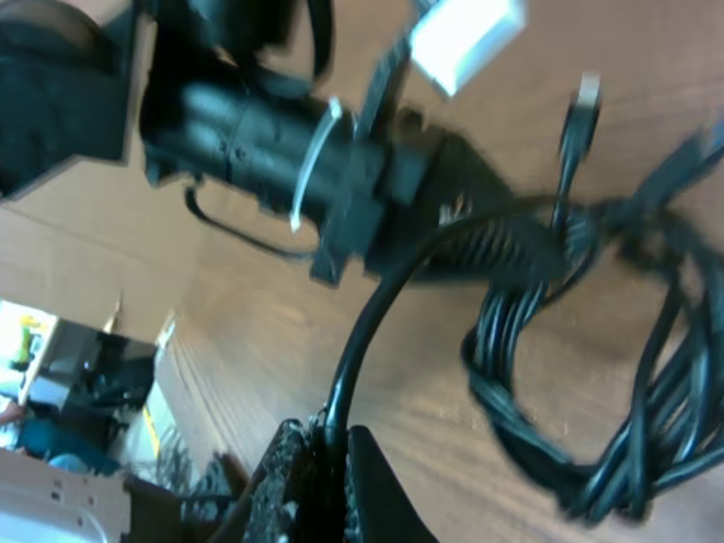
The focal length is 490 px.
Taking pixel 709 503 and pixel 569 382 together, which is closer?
pixel 709 503

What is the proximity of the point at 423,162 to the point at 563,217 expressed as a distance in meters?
0.077

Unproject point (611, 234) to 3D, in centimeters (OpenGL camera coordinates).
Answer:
(10.7, 1.6, -21.4)

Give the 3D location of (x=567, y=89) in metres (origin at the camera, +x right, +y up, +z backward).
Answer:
(0.165, 0.146, -0.399)

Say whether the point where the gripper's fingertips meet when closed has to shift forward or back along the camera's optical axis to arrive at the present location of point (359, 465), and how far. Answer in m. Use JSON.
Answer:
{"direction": "back", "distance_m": 0.021}

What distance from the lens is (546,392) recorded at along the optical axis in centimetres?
32.7

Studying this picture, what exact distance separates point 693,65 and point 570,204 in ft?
0.653

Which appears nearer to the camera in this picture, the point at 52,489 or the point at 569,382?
the point at 569,382

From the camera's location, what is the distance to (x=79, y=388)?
3.449m

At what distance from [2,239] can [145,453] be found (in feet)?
8.561

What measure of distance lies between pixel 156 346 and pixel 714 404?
987 millimetres

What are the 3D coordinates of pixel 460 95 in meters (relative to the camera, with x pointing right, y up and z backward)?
(0.101, 0.180, -0.503)

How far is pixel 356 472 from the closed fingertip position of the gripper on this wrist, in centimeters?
2.4

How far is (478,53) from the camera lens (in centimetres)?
17.6

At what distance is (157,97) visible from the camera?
21.2 cm

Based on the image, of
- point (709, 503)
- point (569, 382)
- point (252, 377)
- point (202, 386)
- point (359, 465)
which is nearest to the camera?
point (359, 465)

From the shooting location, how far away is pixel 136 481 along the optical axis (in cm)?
41.4

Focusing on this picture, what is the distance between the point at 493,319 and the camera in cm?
23.4

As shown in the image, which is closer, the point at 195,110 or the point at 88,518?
the point at 195,110

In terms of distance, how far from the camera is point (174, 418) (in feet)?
2.595

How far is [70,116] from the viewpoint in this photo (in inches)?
7.19

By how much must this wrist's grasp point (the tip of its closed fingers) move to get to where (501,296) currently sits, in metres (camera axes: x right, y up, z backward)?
(0.070, 0.023, -0.139)

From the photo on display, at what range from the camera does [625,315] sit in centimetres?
30.5

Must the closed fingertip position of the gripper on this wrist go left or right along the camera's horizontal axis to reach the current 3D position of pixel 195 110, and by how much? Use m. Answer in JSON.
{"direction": "left", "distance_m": 0.069}

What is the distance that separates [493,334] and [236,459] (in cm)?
47.1

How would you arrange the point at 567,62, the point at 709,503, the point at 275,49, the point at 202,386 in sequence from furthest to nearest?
the point at 202,386 → the point at 567,62 → the point at 709,503 → the point at 275,49

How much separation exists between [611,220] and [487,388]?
0.089 meters
